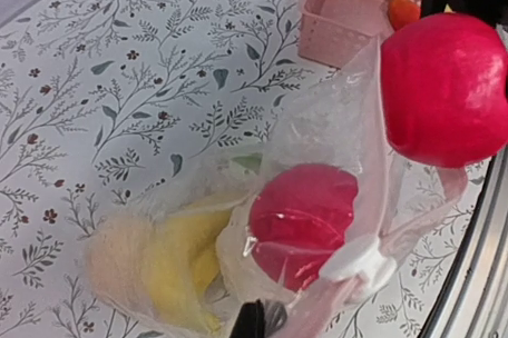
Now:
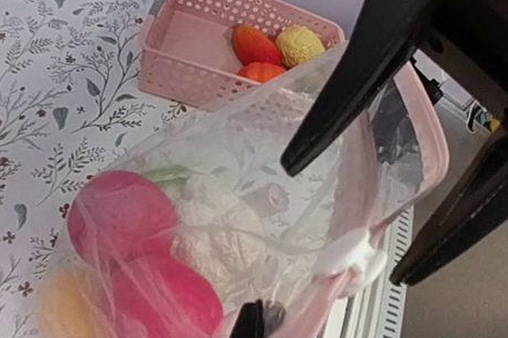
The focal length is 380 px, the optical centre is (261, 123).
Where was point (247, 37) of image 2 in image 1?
[403, 9]
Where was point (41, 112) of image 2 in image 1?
[202, 73]
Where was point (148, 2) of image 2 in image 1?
out of view
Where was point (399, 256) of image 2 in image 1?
out of view
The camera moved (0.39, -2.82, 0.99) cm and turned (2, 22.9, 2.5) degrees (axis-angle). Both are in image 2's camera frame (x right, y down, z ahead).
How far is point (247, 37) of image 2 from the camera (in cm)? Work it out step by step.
Same point in image 1: (403, 9)
Lens distortion: too large to triangulate
Depth by eye ≈ 56.6 cm
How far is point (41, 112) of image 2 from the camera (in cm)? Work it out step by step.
Same point in image 1: (202, 73)
Lens distortion: too large to triangulate
Depth by eye ≈ 40.1 cm
